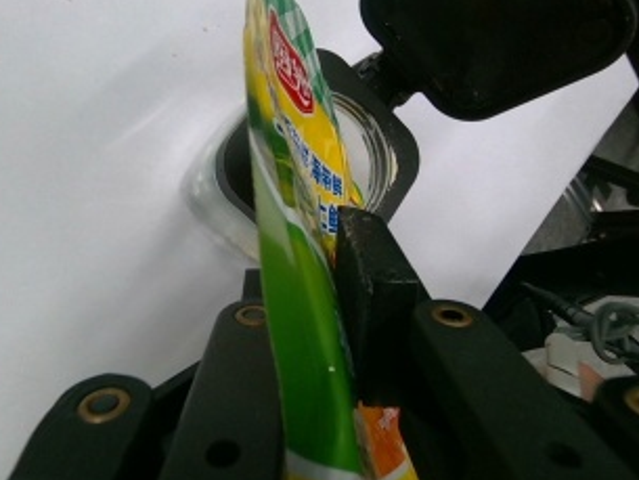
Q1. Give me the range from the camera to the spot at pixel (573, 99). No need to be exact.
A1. 0.38 m.

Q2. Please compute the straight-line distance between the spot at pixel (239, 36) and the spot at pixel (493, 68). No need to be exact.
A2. 0.14 m.

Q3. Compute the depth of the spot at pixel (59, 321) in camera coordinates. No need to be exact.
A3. 0.21 m.

